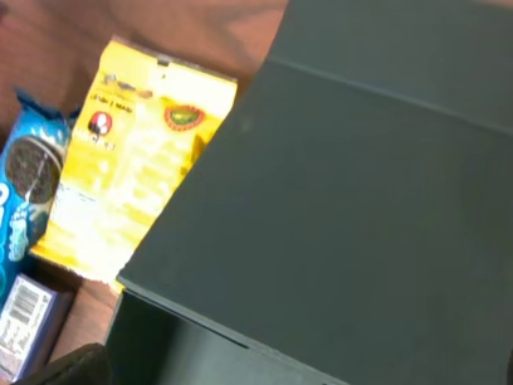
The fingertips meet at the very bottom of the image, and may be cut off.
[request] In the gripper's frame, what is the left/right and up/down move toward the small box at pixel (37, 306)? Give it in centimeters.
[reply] left by 19.7 centimeters, down by 10.7 centimeters
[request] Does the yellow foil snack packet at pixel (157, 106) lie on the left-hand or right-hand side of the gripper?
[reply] left
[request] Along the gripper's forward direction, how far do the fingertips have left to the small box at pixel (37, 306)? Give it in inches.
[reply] 6.8 inches
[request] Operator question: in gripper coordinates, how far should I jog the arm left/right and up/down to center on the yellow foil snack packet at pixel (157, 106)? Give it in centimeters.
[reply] left by 10.1 centimeters, up by 2.9 centimeters
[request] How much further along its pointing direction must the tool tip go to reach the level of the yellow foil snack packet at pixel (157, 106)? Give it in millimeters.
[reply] 215 millimeters
